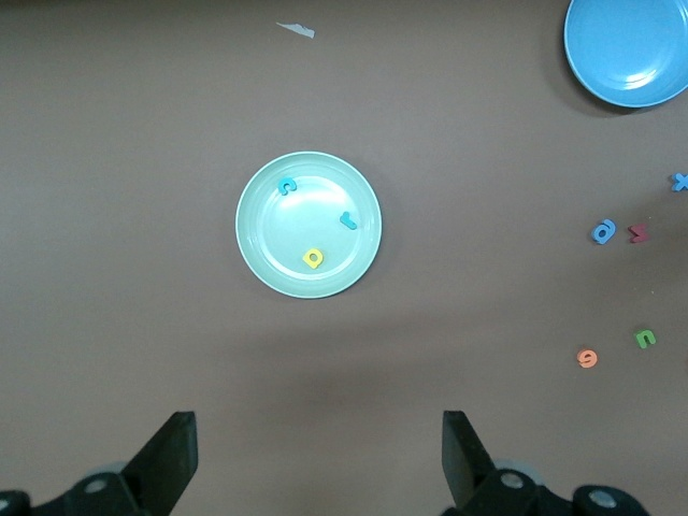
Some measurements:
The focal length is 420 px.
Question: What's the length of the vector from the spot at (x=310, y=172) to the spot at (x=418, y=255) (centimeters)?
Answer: ~19.0cm

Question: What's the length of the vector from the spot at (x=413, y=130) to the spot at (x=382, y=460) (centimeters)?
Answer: ~47.8cm

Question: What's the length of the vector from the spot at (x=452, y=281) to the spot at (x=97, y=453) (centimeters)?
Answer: ~57.6cm

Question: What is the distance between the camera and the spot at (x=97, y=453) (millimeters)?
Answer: ~608mm

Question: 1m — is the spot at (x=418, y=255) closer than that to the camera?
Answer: Yep

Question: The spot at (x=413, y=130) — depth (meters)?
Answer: ~0.577m

